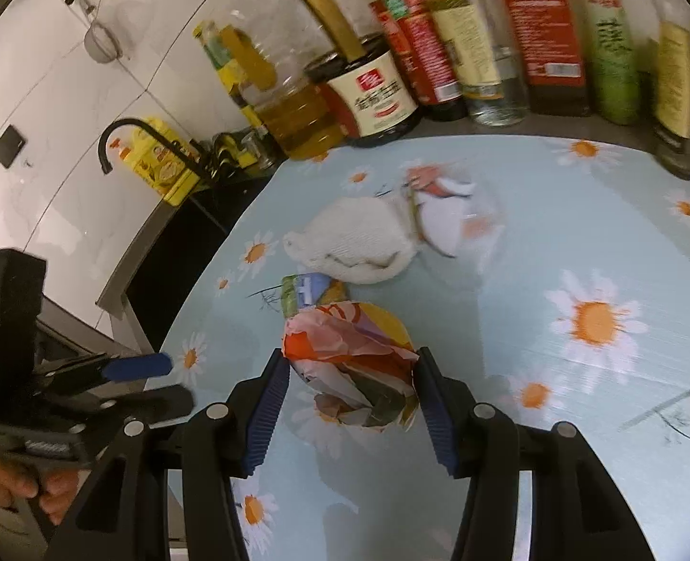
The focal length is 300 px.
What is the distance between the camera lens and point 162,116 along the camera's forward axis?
61.6 centimetres

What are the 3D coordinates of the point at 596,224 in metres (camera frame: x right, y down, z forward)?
(0.162, -0.037, 0.136)

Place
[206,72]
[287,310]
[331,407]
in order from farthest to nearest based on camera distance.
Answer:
[206,72] → [287,310] → [331,407]

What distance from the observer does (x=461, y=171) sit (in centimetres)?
22.1

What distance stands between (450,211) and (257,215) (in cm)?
28.0

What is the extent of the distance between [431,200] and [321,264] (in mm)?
79

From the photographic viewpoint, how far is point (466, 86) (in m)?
0.210

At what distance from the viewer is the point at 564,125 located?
18.7 cm

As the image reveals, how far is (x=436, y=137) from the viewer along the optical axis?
0.867 feet

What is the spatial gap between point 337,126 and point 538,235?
0.288 m

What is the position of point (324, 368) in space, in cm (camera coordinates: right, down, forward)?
(-0.7, 3.0, 9.7)

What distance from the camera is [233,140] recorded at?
0.504 meters

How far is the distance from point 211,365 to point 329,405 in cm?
19.2

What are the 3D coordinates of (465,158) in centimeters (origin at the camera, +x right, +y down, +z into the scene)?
(10.6, -10.8, 22.8)

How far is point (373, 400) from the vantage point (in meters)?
0.097

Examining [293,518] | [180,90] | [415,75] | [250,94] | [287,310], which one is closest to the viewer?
[293,518]

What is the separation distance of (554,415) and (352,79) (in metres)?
0.310

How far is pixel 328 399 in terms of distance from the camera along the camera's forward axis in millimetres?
102

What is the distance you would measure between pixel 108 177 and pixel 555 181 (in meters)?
0.878

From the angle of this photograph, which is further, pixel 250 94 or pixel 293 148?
pixel 293 148

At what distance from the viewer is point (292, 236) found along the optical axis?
0.659 ft

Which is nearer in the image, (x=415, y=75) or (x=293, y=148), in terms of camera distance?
(x=415, y=75)
